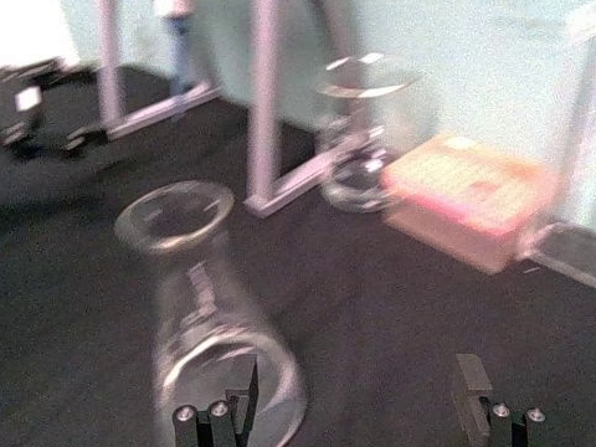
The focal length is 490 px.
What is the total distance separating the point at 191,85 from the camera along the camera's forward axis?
736 millimetres

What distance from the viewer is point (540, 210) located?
0.369m

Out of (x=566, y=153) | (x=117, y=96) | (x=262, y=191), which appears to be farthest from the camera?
(x=117, y=96)

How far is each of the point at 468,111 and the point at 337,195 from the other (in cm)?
14.2

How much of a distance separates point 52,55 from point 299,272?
3.109ft

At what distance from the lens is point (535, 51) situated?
359 millimetres

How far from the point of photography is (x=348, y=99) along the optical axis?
38.9 centimetres

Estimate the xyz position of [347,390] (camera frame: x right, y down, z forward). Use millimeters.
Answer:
(31, 103, 302)

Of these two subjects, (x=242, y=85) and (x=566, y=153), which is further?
(x=242, y=85)

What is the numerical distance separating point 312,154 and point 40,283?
0.948ft

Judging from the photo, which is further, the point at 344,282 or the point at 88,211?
the point at 88,211

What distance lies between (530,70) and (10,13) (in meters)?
1.018

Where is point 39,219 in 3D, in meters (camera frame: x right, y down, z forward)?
(-0.250, -0.004, 0.490)

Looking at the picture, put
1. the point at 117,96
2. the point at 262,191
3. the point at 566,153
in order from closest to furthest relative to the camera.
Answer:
the point at 566,153
the point at 262,191
the point at 117,96

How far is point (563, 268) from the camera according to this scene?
0.362m

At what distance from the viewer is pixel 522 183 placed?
1.218 ft

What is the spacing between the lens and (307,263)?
399 mm

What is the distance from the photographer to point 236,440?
0.440 feet

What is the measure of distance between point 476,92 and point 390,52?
96 mm

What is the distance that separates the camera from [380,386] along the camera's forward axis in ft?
0.985

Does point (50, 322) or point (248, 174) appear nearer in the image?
point (50, 322)

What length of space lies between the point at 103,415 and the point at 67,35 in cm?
98.7

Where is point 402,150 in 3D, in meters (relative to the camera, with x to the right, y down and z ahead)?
(0.093, -0.064, 0.424)
